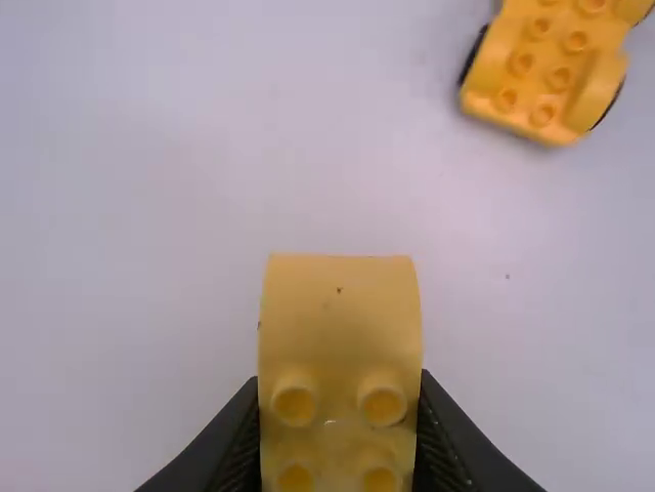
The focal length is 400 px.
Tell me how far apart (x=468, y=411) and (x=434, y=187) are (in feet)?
0.364

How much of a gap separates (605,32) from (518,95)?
0.133 feet

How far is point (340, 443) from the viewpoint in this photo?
8.0cm

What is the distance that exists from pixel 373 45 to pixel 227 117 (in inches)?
3.21

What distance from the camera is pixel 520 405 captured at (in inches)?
7.56

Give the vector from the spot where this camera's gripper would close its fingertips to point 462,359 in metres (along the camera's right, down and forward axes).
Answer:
(0.061, 0.019, 0.100)

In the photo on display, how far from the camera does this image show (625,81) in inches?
7.17

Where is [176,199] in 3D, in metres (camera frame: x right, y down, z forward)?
(-0.085, -0.027, 0.211)

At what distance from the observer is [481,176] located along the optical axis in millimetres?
191

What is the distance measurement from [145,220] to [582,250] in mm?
220

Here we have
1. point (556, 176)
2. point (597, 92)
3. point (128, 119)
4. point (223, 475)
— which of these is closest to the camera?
point (223, 475)

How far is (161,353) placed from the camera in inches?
8.44

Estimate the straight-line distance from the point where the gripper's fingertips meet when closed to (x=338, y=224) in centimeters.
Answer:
11.6

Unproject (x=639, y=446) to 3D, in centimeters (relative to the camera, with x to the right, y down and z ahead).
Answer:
(14.2, 9.2, 18.6)

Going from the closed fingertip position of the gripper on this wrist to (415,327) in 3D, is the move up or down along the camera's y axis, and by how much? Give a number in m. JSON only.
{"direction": "up", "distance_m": 0.019}

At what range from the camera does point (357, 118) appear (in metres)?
0.198

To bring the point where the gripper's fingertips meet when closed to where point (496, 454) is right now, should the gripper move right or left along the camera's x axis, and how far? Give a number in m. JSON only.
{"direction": "right", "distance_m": 0.023}

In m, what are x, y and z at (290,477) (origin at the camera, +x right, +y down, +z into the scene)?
(-0.009, 0.046, 0.081)

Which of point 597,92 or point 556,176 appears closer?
point 597,92

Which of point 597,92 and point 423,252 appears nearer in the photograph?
point 597,92

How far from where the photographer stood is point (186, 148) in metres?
0.210

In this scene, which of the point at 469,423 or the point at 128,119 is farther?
the point at 128,119

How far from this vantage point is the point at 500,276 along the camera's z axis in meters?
0.191

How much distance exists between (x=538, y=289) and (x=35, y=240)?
0.882 ft

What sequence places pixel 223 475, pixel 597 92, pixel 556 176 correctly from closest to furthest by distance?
pixel 223 475 → pixel 597 92 → pixel 556 176

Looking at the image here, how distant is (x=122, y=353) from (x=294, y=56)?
18.2cm

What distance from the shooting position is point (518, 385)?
19.2cm
